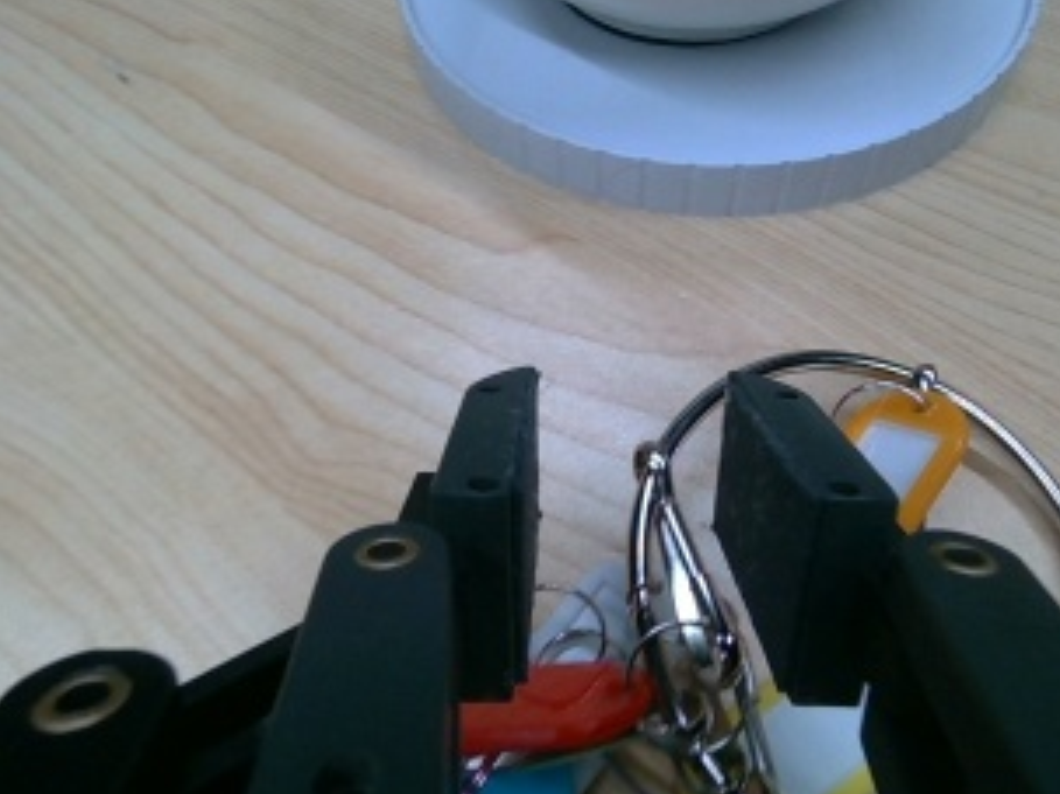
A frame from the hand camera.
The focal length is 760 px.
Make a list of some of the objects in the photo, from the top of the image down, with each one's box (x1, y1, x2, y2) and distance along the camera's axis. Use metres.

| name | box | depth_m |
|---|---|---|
| yellow key tag | [847, 392, 969, 532] | 0.131 |
| metal key ring | [535, 584, 609, 665] | 0.131 |
| red key tag | [458, 661, 654, 756] | 0.114 |

